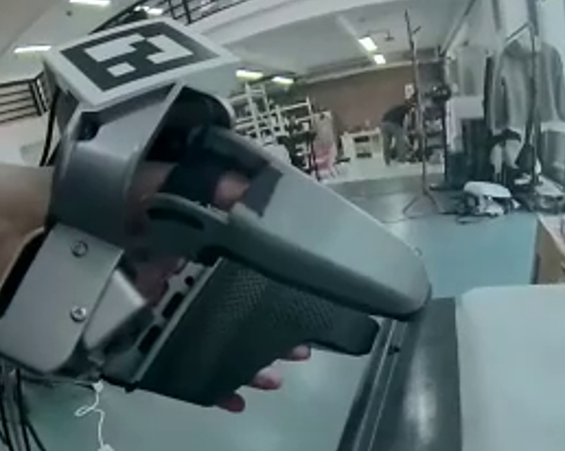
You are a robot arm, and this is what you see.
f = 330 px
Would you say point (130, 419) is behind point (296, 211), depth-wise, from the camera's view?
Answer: Yes.
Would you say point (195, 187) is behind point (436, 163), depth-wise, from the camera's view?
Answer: No.
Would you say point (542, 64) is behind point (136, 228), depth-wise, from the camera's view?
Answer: Yes.
